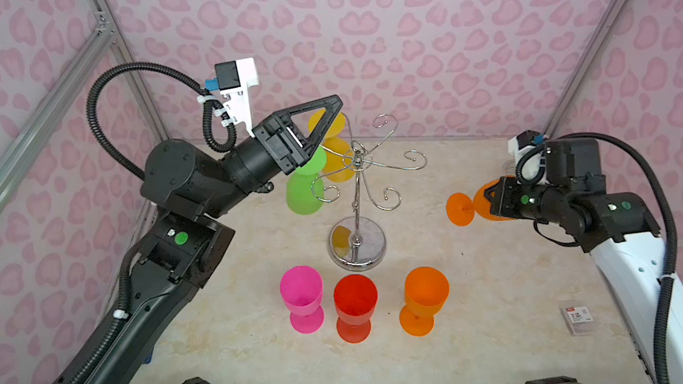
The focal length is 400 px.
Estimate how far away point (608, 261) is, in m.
0.48
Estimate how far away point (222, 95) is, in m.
0.46
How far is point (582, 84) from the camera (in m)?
1.07
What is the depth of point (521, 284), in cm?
94.1
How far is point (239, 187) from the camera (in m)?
0.47
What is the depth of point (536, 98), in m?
1.16
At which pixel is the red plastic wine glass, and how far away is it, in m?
(355, 296), 0.752 m
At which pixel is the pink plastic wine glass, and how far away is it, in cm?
(302, 288), 79.3 cm
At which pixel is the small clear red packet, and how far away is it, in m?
(579, 319), 0.850 m
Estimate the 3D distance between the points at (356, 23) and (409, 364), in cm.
78.8
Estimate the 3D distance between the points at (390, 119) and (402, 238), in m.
0.38
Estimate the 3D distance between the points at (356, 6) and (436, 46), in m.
0.24
